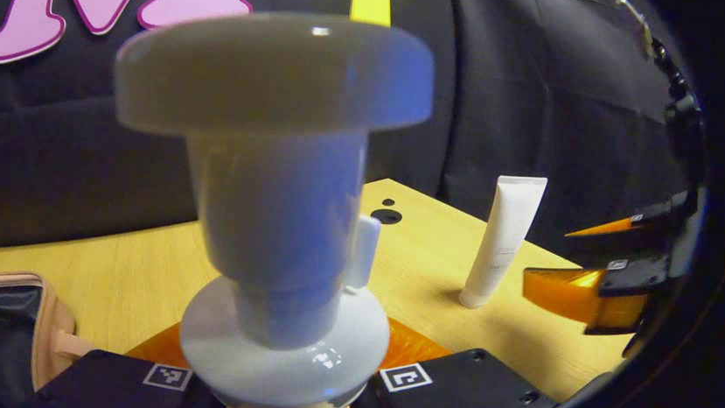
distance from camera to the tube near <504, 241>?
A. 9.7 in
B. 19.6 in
A. 9.7 in
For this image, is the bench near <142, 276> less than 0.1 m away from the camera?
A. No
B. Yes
A. No
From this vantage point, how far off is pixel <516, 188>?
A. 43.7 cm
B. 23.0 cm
B. 23.0 cm
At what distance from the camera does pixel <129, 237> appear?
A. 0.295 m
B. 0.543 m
A. 0.295 m
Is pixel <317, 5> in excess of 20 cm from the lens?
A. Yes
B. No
A. Yes
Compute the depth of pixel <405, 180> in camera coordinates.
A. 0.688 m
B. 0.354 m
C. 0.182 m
A. 0.688 m
